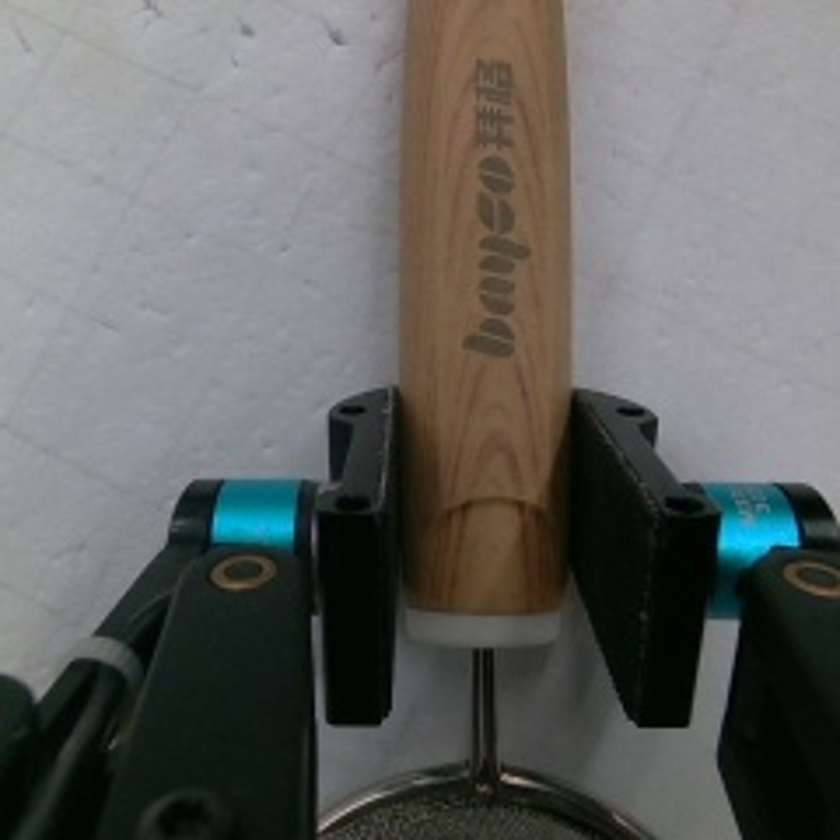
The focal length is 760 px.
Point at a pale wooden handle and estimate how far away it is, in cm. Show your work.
Location: (488, 194)
Edge pixels: (400, 308), (568, 308)
Size in the image = 568 − 400 = 168 px
True size ≈ 2.0 cm
Depth = focal length × true size / size in the image = 760 × 2.0 / 168 = 9.0 cm
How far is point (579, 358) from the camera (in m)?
0.113
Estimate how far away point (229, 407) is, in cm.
11.2
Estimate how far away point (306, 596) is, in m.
0.065
